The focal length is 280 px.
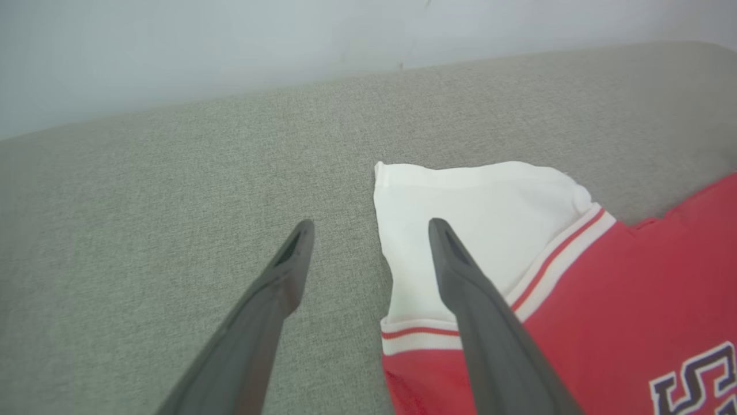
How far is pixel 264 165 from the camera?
0.656ft

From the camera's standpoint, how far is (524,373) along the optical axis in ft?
0.190

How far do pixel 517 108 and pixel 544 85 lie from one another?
56 mm

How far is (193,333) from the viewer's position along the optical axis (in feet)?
0.482

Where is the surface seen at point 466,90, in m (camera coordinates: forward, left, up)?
(0.257, -0.091, 0.120)

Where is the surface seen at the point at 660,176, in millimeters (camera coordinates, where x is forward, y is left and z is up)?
(215, -237, 35)

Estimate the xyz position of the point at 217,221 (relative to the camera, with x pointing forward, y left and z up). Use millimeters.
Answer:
(177, 97, -1)

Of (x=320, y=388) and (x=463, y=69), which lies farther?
(x=463, y=69)

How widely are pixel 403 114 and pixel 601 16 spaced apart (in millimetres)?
487

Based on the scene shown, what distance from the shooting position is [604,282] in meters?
0.159

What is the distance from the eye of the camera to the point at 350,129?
0.730ft

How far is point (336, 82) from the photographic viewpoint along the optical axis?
25.6 centimetres

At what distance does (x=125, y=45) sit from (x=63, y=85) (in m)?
0.098

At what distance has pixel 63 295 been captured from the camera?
153 millimetres

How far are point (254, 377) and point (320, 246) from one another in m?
0.110

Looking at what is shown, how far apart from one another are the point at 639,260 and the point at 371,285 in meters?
0.167

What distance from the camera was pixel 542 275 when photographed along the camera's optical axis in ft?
0.539

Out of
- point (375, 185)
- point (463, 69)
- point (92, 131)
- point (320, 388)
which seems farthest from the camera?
point (463, 69)

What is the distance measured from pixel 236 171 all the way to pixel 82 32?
0.918 ft

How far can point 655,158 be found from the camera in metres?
0.224

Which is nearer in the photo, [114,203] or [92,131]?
[114,203]

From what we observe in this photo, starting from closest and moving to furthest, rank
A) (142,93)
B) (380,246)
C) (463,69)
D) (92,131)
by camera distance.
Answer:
(380,246) < (92,131) < (463,69) < (142,93)

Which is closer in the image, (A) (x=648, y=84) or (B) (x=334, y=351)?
(B) (x=334, y=351)
